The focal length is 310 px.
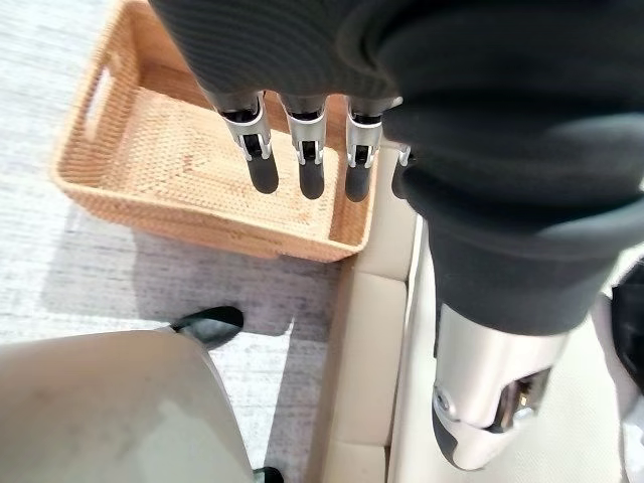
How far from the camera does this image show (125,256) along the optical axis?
573mm

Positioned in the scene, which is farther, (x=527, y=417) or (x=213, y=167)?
(x=213, y=167)

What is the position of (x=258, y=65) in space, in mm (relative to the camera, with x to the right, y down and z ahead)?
(-17, -47, 77)

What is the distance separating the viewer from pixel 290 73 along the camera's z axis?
0.256 feet

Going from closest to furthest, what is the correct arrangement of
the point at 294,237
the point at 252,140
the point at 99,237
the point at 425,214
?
the point at 425,214
the point at 252,140
the point at 294,237
the point at 99,237

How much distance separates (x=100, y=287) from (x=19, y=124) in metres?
0.343

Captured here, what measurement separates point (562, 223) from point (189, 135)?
60.0 cm

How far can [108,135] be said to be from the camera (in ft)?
1.522

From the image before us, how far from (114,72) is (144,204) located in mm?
235

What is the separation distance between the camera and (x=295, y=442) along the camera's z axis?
594mm

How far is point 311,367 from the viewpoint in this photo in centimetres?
62.7

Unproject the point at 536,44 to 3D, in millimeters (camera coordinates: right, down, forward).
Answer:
(28, -29, 43)

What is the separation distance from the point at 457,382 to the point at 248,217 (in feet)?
1.667

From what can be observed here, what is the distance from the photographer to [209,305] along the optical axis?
598mm

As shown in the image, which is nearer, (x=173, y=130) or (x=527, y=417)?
(x=527, y=417)

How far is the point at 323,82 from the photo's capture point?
0.259 feet

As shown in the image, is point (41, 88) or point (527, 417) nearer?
point (527, 417)

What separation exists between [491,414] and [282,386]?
0.584 m

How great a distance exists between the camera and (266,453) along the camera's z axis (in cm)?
57.9

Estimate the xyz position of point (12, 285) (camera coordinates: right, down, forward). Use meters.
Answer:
(-0.520, 0.042, 0.516)

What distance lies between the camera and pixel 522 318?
0.062m

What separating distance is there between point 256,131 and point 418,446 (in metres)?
0.398

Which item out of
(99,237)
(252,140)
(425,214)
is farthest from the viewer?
(99,237)
